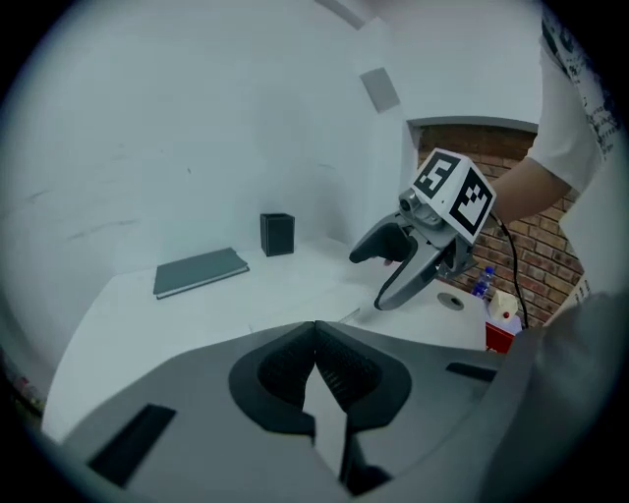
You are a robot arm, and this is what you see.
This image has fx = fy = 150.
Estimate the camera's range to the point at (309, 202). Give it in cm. About 58 cm
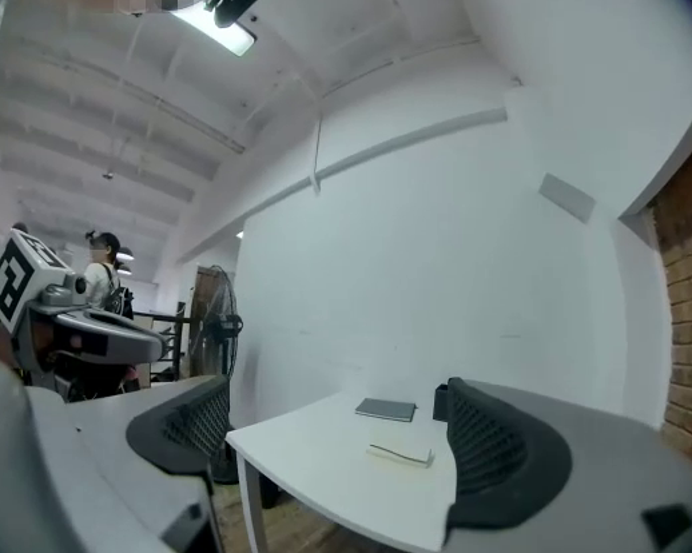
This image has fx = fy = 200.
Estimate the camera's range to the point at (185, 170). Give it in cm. About 282 cm
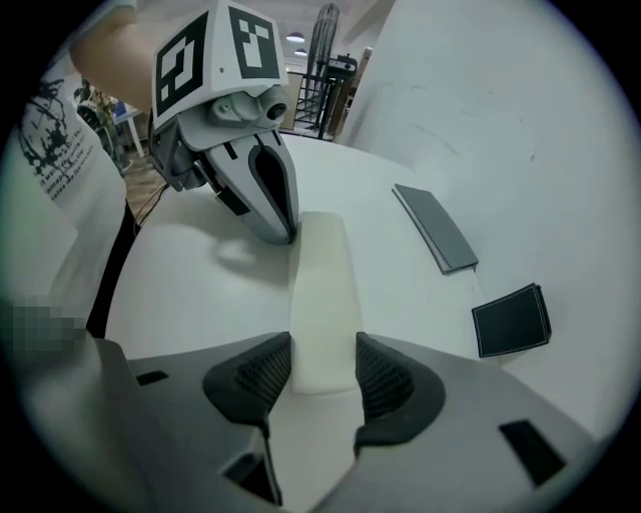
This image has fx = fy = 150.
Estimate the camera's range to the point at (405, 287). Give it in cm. About 19 cm
